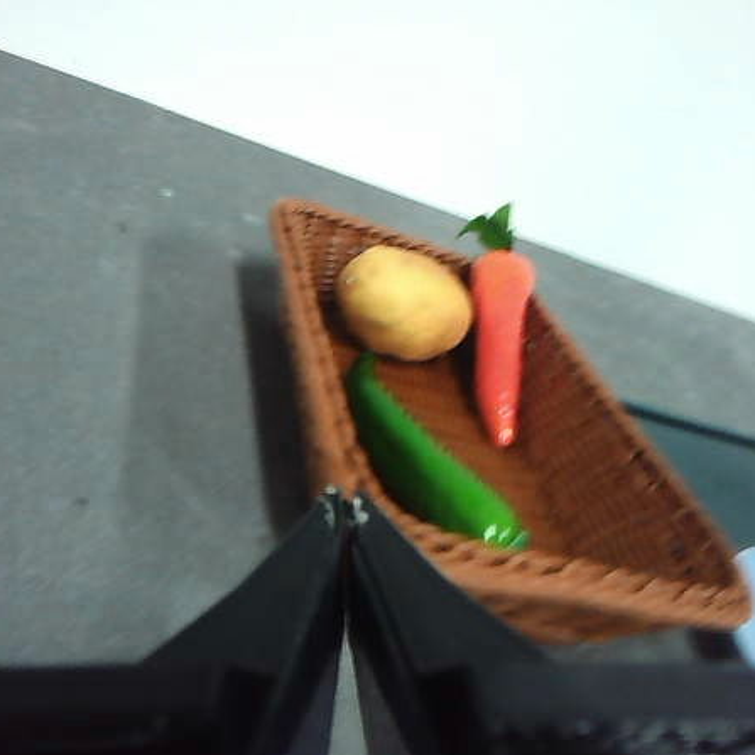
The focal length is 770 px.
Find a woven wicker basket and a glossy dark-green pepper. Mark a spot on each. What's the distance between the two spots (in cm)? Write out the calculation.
Woven wicker basket: at (627, 556), depth: about 36.0 cm
Glossy dark-green pepper: at (424, 478), depth: about 33.5 cm
Gap across the image: about 10.5 cm
Depth gap = 36.0 - 33.5 = 2.5 cm
Total distance = sqrt(gap across the image^2 + depth gap^2) = sqrt(10.5^2 + 2.5^2) = 10.8 cm
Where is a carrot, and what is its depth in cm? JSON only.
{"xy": [504, 276], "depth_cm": 48.5}
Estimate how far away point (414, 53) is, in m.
0.746
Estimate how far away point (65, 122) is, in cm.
60.0
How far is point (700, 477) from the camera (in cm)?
54.0
